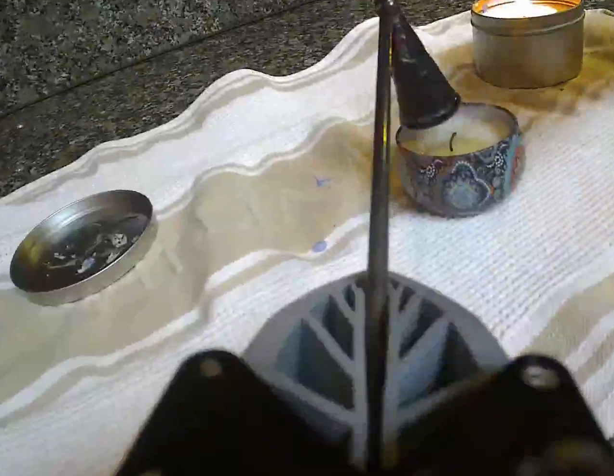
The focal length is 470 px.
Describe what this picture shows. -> A gripper holds a long rod with a dark cone at its end above a patterned candle, with a lit tin candle and a metal lid nearby on a striped cloth.
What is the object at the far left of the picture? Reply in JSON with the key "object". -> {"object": "round metal lid"}
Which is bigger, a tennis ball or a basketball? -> A basketball is bigger than a tennis ball.
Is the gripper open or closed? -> The gripper looks closed around a thin metal rod.
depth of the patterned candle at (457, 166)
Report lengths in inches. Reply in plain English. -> The distance from the camera to the patterned candle at (457, 166) is 7.5 inches.
